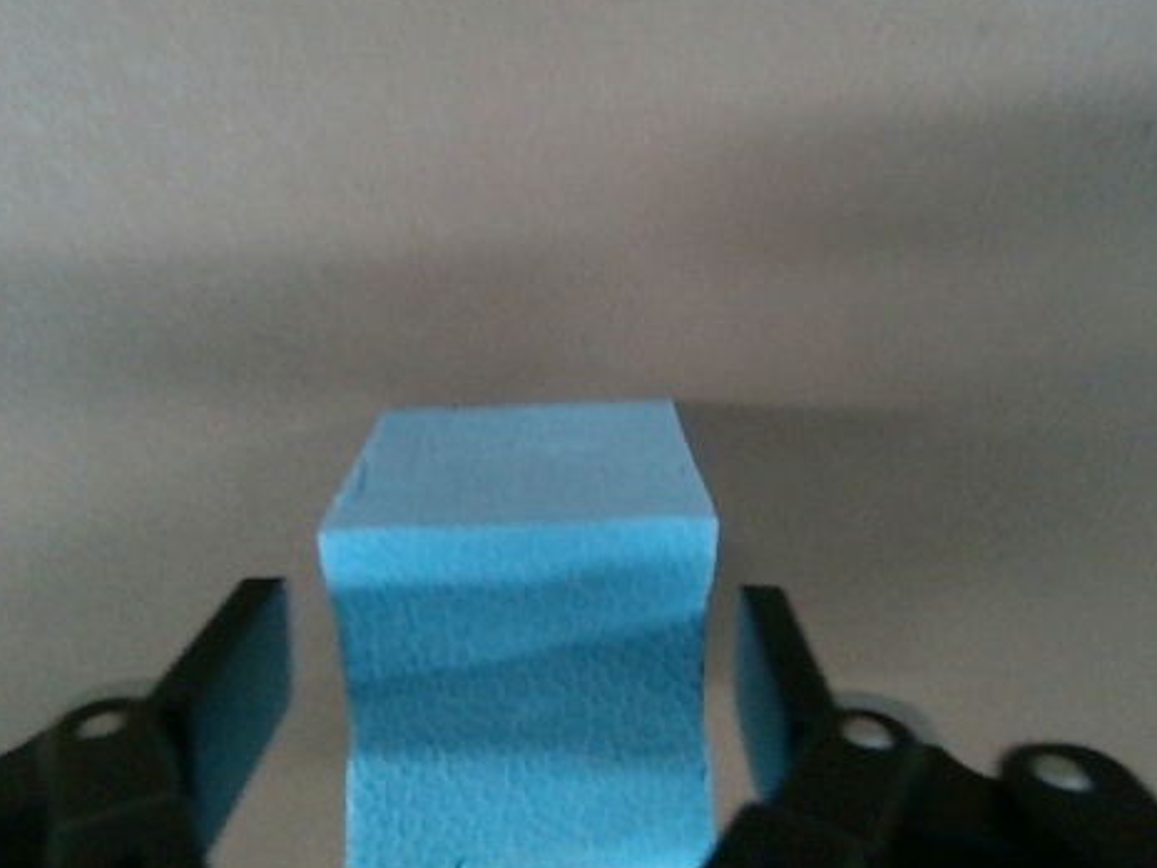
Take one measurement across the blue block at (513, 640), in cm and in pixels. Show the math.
Real size: about 5.3 cm
Edge pixels: (341, 644), (702, 637)
Size in pixels = sqrt((702 - 341)^2 + (644 - 637)^2) = 361 px
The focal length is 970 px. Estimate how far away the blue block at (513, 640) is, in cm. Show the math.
Depth = focal length * real size / size in pixels = 970 * 5.3 / 361 = 14.2 cm
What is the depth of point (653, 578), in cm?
13.9
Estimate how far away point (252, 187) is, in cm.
17.9
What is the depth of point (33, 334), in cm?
18.4
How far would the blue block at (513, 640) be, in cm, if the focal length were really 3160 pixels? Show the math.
Depth = focal length * real size / size in pixels = 3160 * 5.3 / 361 = 46.4 cm
